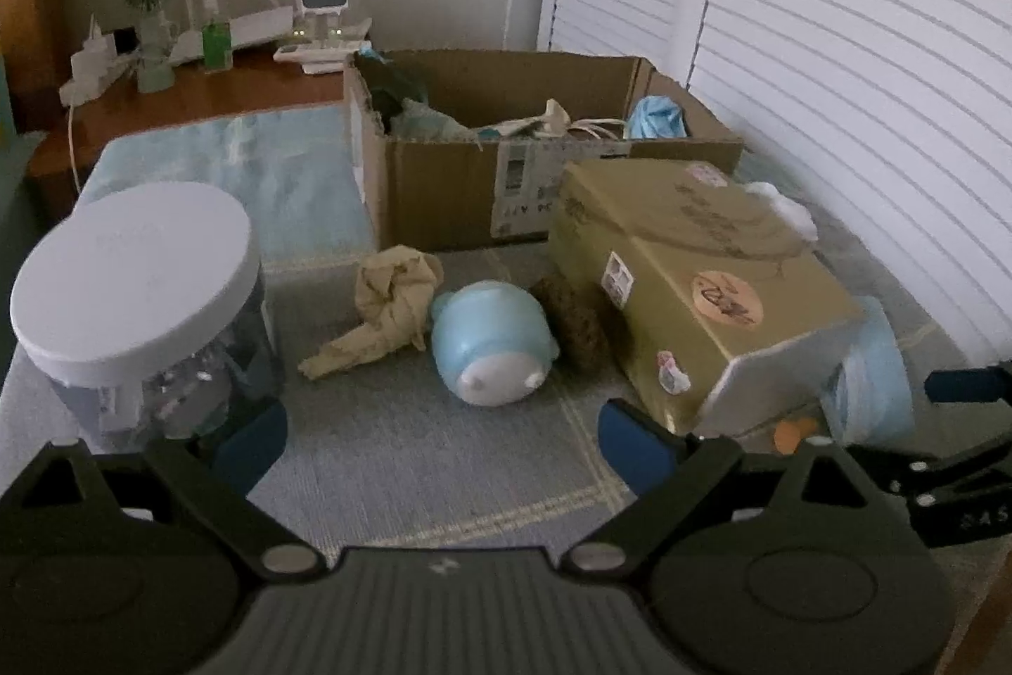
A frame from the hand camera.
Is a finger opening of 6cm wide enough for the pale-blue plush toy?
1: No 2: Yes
2

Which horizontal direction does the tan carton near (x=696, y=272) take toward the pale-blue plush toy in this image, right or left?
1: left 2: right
1

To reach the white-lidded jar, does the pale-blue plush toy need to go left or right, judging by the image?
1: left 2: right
1

